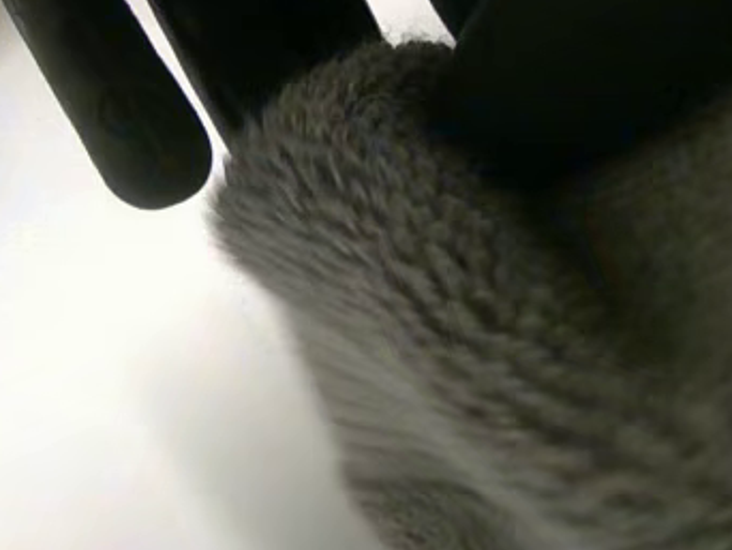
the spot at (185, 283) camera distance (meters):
0.362
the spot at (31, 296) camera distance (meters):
0.394
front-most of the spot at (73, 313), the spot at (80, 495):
spot at (80, 495)
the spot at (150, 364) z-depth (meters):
0.344
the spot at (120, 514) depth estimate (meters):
0.309
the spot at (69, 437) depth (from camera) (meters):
0.335
